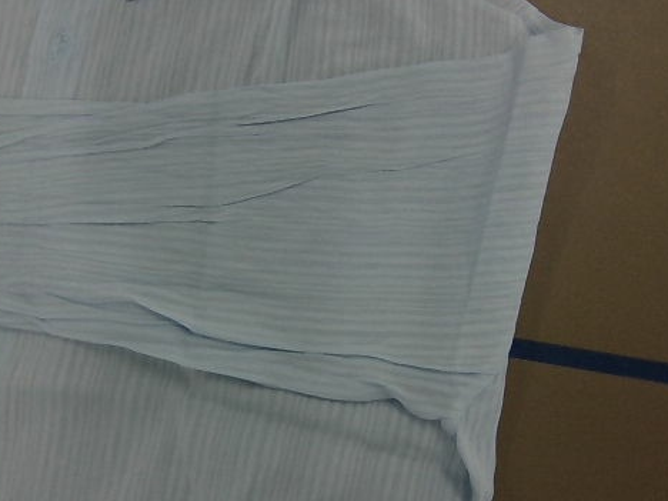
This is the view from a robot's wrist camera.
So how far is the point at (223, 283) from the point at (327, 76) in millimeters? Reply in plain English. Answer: It's about 120 millimetres.
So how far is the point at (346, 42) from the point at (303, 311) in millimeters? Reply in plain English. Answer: It's about 143 millimetres.
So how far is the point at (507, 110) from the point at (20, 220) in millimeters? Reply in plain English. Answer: It's about 253 millimetres.
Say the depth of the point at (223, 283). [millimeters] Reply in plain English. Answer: The point at (223, 283) sits about 331 millimetres away.
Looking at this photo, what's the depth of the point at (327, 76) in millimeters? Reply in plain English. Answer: Roughly 343 millimetres from the viewpoint.
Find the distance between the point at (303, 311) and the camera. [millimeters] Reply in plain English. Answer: I'd estimate 328 millimetres.
